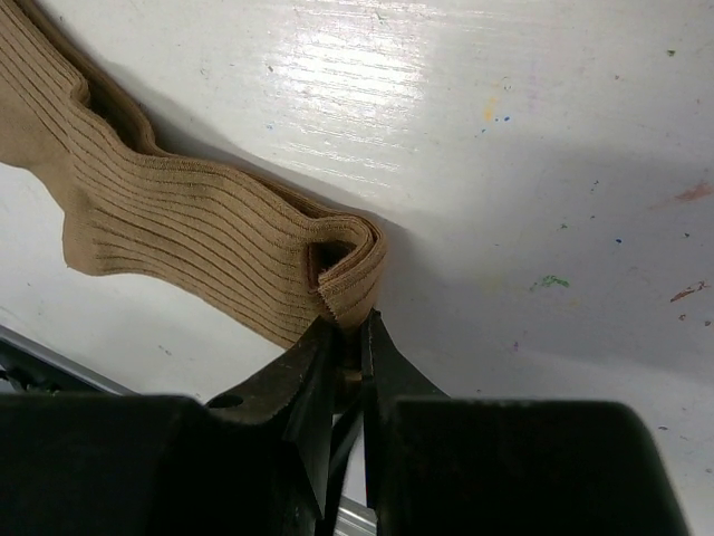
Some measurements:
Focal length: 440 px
Q: Which is further into the scene, the white table at (502, 169) or the point at (37, 35)?
A: The point at (37, 35).
Q: Camera-to-brown sock at (179, 223) range?
A: 16.3 centimeters.
Q: quick check: the point at (595, 369) or the point at (643, 439) closer to cam?
A: The point at (643, 439).
